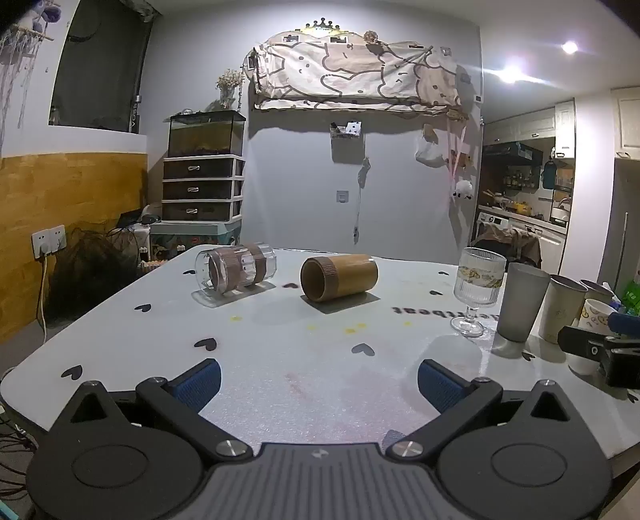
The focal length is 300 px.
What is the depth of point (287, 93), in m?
1.11
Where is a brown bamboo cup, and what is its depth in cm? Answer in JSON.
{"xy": [339, 278], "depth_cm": 46.7}
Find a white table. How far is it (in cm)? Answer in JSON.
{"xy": [305, 383], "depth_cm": 29.3}
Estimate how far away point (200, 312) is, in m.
0.42
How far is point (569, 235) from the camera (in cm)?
158.9
